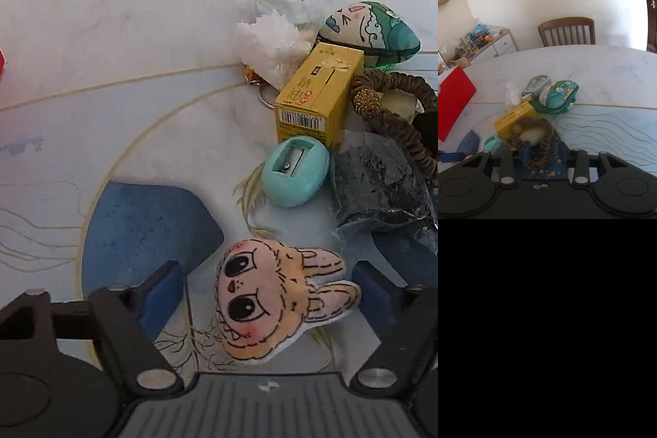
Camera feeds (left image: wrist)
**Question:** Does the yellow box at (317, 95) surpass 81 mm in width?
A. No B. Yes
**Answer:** A. No

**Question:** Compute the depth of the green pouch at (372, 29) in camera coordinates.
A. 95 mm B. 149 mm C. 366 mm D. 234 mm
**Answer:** D. 234 mm

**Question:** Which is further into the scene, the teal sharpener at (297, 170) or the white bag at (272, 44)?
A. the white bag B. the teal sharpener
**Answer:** A. the white bag

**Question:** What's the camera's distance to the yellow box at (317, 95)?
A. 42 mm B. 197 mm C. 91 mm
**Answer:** B. 197 mm

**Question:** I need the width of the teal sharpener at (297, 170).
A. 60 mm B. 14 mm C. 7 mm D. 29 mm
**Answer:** D. 29 mm

